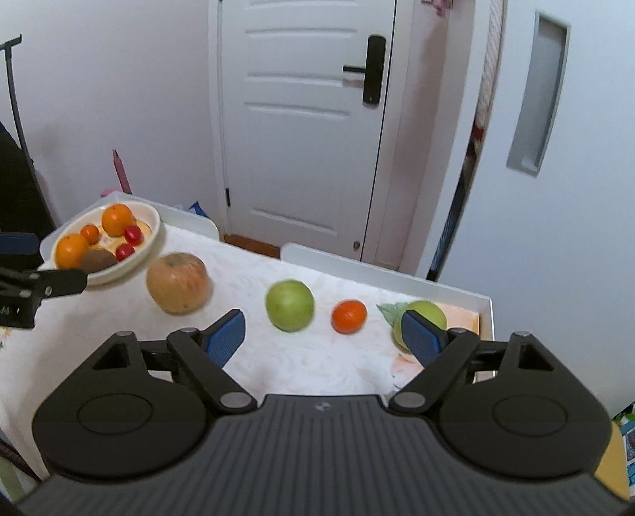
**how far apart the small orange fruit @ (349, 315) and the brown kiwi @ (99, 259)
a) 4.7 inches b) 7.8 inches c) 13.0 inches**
c) 13.0 inches

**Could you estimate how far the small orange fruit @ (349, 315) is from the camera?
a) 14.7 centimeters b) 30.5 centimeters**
b) 30.5 centimeters

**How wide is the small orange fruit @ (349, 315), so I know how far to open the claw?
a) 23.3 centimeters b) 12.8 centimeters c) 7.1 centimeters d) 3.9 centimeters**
d) 3.9 centimeters

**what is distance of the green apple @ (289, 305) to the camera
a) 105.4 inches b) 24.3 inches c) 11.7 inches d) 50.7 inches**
c) 11.7 inches

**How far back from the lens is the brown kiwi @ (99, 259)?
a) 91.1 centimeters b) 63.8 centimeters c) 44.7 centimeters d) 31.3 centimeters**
d) 31.3 centimeters

